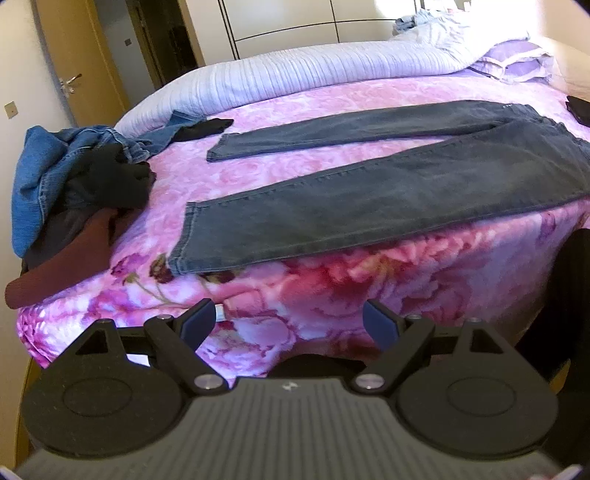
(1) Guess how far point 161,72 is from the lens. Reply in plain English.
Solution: The camera is 187.9 centimetres from point 161,72.
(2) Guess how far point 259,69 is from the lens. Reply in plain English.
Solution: The camera is 77.1 centimetres from point 259,69.
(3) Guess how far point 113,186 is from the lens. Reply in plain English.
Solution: The camera is 33.7 centimetres from point 113,186.
